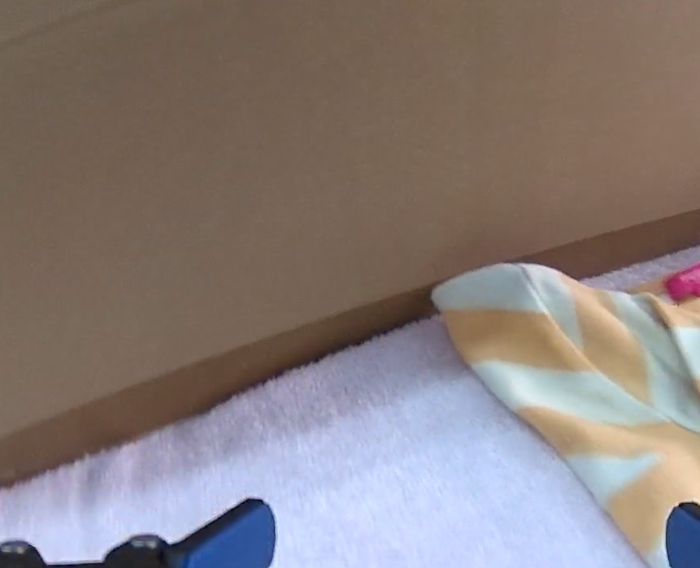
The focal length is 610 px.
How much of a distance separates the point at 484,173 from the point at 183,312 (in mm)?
120

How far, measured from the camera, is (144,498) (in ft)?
0.689

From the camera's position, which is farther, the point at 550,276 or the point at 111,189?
the point at 550,276

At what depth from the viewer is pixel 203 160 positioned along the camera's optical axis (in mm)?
186

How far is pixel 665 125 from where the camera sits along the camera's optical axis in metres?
0.231

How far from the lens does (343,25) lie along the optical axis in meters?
0.174

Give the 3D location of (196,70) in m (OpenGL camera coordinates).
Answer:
(-0.047, 0.063, -0.169)

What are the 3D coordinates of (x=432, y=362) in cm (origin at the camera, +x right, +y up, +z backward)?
(3.2, -3.1, -23.7)

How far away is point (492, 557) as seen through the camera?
0.165 metres

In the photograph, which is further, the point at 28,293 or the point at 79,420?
the point at 79,420

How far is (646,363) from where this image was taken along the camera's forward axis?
196mm

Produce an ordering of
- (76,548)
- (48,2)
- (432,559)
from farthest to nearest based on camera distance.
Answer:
(76,548) > (432,559) > (48,2)

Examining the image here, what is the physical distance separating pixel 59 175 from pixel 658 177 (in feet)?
0.782

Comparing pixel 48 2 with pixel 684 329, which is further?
pixel 684 329

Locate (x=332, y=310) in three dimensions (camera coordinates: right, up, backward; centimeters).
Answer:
(-0.7, -1.0, -23.5)

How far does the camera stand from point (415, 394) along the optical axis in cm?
22.6

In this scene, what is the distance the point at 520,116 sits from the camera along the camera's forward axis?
8.31 inches

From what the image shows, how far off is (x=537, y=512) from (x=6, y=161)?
0.197 meters

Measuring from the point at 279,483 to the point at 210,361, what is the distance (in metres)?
0.055

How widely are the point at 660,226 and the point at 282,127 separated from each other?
7.35 inches

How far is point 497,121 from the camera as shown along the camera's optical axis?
209mm

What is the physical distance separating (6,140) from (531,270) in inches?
7.35

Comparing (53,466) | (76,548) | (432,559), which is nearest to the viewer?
(432,559)
